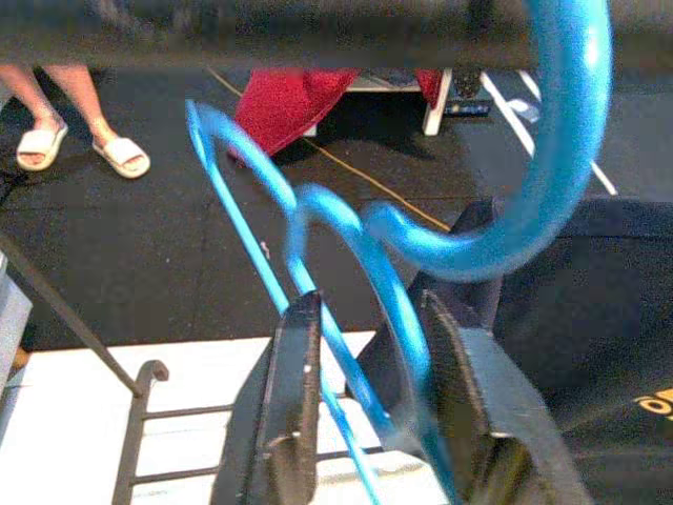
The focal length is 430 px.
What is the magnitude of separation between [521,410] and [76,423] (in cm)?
103.5

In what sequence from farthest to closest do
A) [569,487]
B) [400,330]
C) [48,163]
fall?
[48,163] > [400,330] > [569,487]

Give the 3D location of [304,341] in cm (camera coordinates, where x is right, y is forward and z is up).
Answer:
(-0.6, 8.3, -1.8)

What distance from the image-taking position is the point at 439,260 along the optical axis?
0.080 m

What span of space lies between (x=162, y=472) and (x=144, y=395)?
153 millimetres

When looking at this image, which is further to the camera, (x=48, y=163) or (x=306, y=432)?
(x=48, y=163)

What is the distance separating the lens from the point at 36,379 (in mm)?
913

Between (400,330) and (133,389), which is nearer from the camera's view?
(400,330)

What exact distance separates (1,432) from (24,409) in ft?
0.166

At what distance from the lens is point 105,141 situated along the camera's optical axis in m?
1.327

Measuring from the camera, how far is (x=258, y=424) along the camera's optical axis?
6.9 cm

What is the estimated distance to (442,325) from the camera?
85mm

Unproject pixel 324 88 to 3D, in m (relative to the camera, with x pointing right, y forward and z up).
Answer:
(-0.030, 1.107, 0.419)

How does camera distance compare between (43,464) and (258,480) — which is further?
(43,464)

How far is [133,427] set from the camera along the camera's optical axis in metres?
0.816

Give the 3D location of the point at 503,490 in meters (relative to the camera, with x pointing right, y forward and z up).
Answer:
(0.027, 0.067, -0.039)

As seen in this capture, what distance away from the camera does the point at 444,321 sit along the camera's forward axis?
0.085 metres

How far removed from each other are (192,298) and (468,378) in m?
1.046

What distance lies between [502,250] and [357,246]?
33mm

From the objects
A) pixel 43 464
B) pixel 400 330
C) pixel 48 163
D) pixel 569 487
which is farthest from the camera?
pixel 48 163

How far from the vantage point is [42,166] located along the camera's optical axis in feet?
4.244

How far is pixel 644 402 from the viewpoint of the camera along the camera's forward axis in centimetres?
28.3

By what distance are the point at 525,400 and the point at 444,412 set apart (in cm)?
1.7
